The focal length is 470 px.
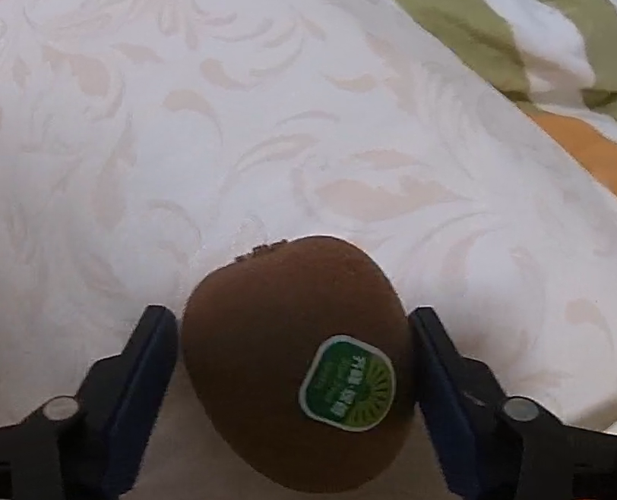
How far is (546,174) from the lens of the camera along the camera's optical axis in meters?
0.149

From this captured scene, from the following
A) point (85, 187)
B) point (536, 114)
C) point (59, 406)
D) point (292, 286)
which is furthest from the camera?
point (536, 114)

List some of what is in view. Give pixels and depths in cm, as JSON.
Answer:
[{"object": "brown kiwi", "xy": [286, 365], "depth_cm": 9.2}]

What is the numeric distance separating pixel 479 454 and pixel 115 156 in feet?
0.429

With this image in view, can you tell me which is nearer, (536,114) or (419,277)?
(419,277)

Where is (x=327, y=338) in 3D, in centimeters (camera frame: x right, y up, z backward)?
(0.4, -1.8, -9.3)

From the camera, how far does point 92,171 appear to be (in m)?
0.137

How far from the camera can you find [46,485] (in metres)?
0.058

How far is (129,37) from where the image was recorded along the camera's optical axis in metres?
0.148

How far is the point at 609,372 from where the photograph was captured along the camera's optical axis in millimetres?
133

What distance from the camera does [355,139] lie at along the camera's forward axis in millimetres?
144

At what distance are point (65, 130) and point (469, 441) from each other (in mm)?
148

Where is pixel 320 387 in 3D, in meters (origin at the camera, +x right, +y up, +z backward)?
(0.003, -0.028, -0.091)

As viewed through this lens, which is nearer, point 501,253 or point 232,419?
point 232,419

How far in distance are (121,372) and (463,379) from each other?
7.0 centimetres

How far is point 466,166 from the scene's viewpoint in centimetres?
14.5

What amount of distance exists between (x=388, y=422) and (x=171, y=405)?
0.062 metres

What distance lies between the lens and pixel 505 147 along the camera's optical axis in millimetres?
149
